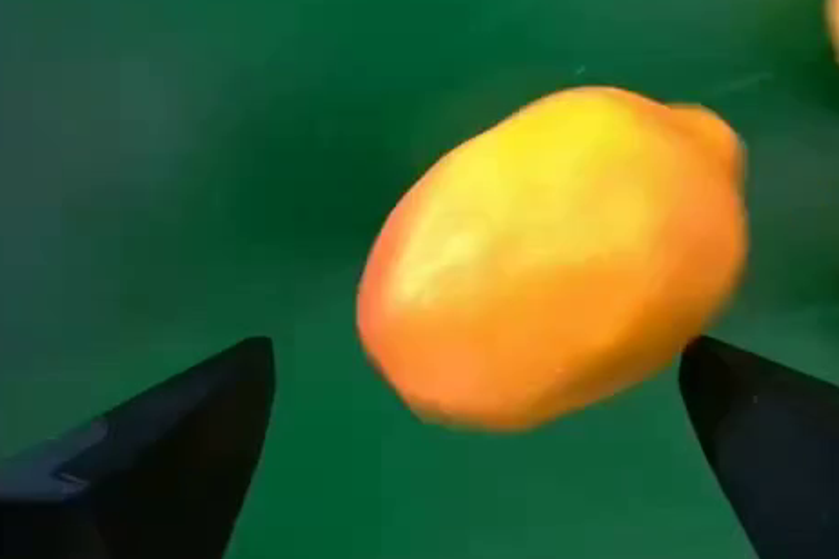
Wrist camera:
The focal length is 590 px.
**Camera distance of the lemon near 558,254? (Unit: centimeters) Digits only.**
9.0

**Determine the lateral and vertical displacement of the end effector required to align it with the lemon near 558,254 in the gripper frame. (Unit: centimeters)**
0.8 to the right; 2.7 up

